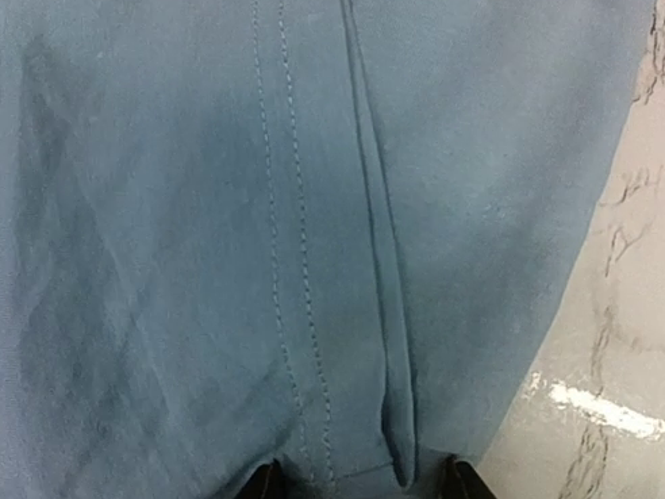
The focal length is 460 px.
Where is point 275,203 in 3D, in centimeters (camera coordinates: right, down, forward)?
(-1.3, -1.0, 10.0)

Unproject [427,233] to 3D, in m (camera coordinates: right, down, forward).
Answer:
(0.021, -0.004, 0.101)

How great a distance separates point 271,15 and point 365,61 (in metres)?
0.027

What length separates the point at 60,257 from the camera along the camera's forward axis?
101 millimetres

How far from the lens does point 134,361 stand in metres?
0.099

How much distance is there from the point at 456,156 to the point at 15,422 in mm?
137

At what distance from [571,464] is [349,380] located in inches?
2.53

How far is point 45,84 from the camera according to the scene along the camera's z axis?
4.14 inches

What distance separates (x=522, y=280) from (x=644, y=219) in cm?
4.1

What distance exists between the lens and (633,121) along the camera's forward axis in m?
0.104

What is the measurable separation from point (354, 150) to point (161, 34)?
6.1 centimetres

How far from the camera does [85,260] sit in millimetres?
102

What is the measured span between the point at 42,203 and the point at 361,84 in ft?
0.283

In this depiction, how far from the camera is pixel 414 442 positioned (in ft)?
0.316

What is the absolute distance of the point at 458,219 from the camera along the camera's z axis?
0.101 m

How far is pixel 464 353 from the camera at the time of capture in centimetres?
10.0

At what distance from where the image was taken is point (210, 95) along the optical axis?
0.103m

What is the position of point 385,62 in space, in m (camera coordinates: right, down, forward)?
(0.012, -0.045, 0.103)
